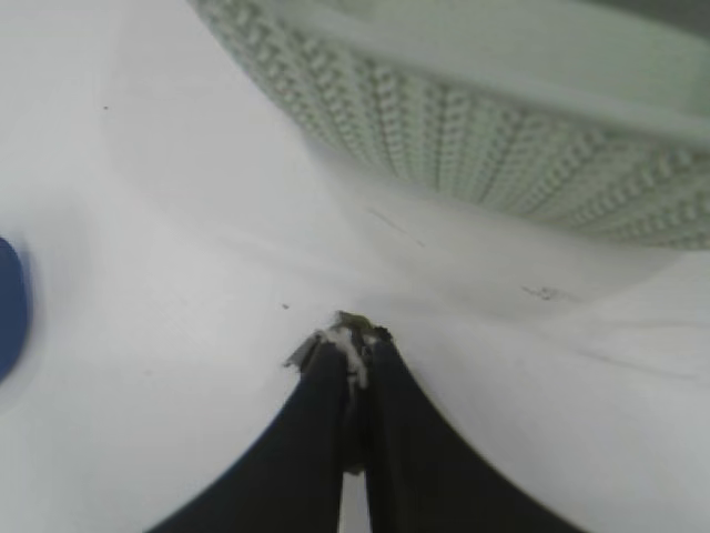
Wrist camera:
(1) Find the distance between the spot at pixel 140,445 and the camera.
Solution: About 0.133m.
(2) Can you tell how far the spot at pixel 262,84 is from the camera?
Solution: About 0.104m.
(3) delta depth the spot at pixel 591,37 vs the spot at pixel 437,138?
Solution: About 0.063m.
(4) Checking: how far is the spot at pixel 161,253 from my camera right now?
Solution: About 0.145m.
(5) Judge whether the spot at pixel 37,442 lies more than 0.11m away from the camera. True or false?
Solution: True.
